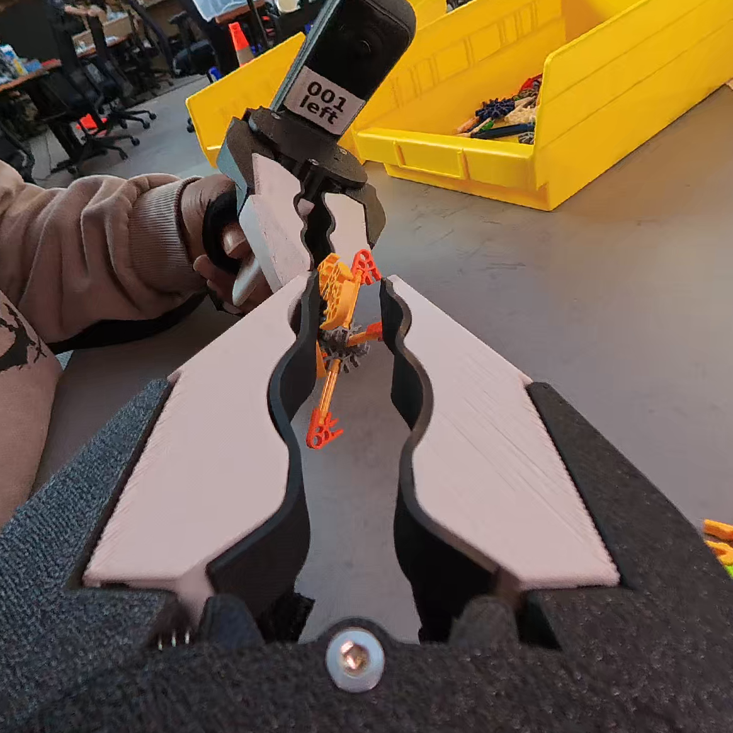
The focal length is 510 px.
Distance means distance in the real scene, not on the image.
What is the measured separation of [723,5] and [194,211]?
0.40m

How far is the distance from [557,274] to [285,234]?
17.2cm

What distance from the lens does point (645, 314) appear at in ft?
0.84

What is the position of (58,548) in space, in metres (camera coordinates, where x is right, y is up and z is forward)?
(-0.040, -0.023, 0.067)

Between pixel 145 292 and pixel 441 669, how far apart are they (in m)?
0.38

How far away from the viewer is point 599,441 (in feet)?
0.28

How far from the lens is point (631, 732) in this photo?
1.96 inches

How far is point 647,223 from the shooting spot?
307 millimetres

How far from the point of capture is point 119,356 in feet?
1.26

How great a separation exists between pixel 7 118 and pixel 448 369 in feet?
17.13

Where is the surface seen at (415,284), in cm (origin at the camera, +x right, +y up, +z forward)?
(3.2, 5.7, 33.7)

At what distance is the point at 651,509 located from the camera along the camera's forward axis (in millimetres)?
75

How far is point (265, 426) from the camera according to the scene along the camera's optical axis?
0.09 meters

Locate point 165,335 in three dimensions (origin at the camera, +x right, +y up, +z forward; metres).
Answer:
(-0.156, 0.026, 0.388)

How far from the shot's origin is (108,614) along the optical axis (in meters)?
0.06

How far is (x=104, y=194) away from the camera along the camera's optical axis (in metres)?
0.36
